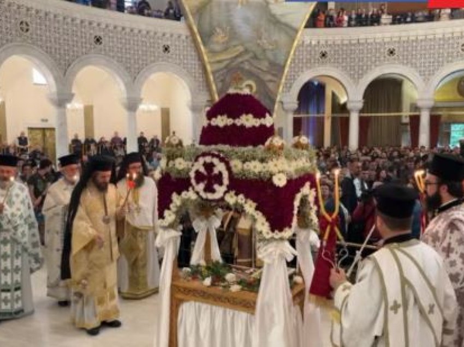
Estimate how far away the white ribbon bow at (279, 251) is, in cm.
345.5
